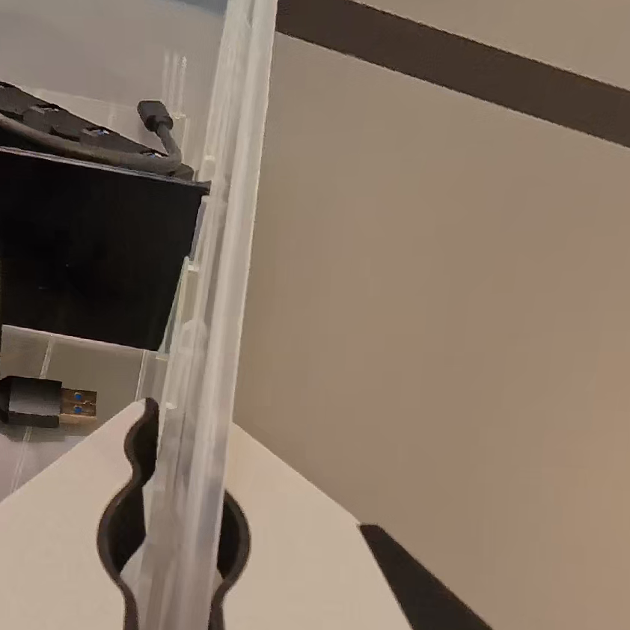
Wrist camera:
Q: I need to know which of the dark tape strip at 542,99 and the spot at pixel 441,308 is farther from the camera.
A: The dark tape strip at 542,99
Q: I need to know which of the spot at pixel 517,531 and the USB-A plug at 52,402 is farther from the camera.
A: The spot at pixel 517,531
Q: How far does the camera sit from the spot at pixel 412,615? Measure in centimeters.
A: Approx. 7.7 centimeters
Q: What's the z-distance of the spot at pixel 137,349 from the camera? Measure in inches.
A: Approx. 8.5 inches
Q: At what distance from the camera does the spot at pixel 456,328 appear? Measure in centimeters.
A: Approx. 27.1 centimeters
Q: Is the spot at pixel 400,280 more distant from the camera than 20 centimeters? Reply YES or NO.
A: YES
